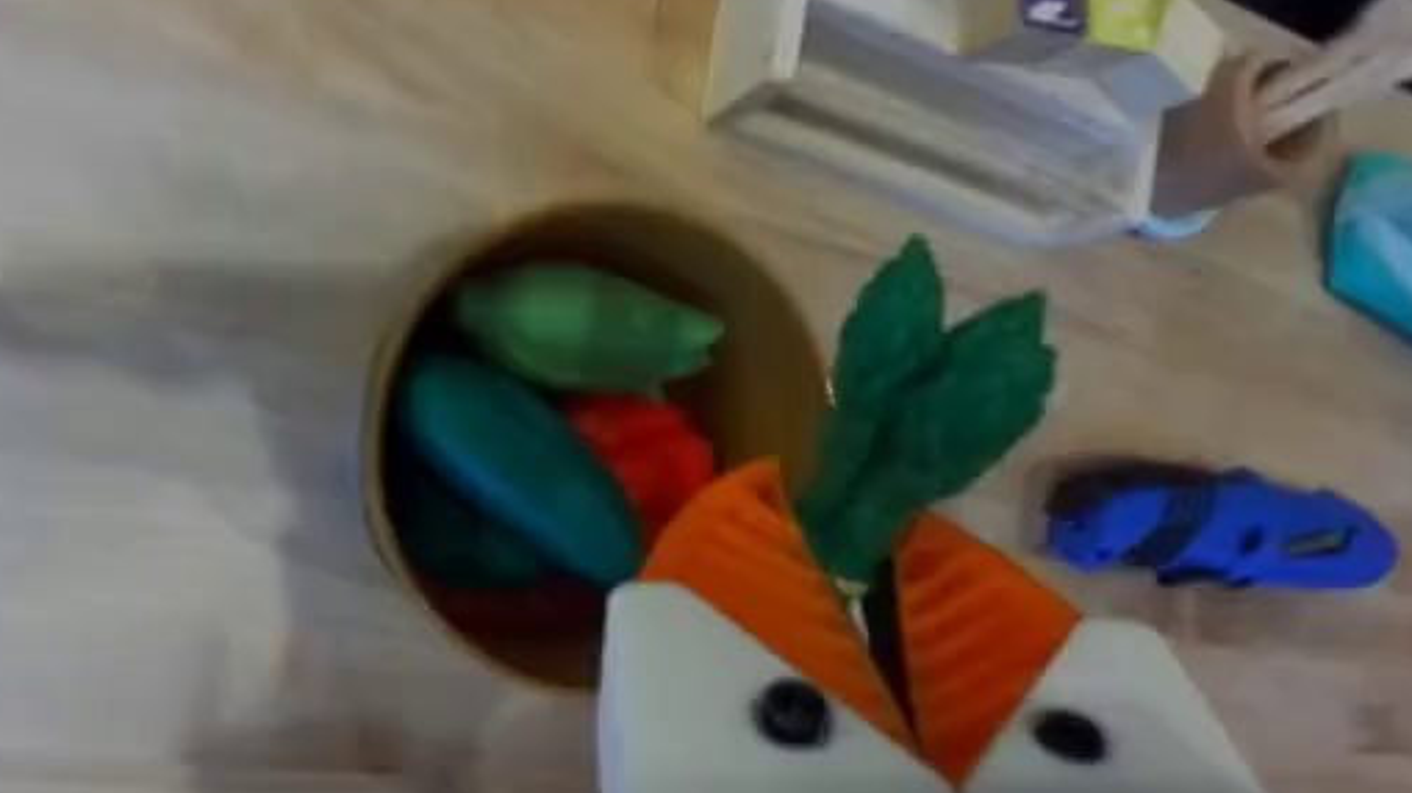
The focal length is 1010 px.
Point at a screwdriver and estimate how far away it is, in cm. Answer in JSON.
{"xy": [1219, 530], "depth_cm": 45.0}
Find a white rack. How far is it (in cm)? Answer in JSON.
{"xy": [955, 92], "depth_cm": 38.6}
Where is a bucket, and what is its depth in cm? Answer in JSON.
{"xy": [420, 522], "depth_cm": 27.9}
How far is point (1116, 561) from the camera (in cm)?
44.9
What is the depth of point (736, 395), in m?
0.327
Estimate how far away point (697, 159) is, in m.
0.390
